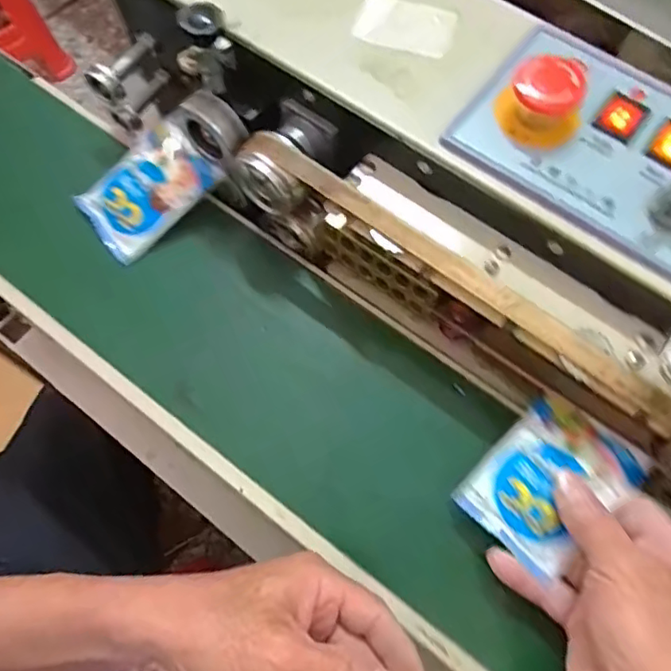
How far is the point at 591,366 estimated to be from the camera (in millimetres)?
321

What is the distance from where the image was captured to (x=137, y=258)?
43.8 centimetres

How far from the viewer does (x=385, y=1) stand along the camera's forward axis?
1.277ft

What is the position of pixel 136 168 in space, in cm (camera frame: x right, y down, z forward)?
(-14.7, -12.3, 44.3)

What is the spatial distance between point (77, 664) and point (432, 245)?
0.958 ft

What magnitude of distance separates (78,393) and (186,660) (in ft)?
1.125

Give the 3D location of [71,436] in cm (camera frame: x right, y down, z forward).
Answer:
(-29.3, 11.3, 66.6)

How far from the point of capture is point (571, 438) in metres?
0.355

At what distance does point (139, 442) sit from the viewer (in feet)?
1.806

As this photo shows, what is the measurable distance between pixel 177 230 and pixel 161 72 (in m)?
0.142

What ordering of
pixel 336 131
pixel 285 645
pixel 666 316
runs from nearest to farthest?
pixel 285 645
pixel 666 316
pixel 336 131

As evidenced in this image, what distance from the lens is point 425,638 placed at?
345 millimetres

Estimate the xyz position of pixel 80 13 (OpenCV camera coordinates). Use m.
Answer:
(-0.735, -0.927, 1.727)

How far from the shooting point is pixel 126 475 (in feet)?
2.198

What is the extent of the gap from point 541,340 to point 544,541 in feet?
0.378

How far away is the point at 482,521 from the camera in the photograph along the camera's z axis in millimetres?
340

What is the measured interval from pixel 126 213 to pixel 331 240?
0.158 meters

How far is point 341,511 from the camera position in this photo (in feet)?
1.404

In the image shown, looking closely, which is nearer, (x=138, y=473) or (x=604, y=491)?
(x=604, y=491)

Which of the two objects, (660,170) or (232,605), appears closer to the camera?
(232,605)

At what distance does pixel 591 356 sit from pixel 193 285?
0.272 metres

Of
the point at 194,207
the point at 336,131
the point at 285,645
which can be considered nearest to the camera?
the point at 285,645

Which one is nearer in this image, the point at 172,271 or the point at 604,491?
the point at 604,491
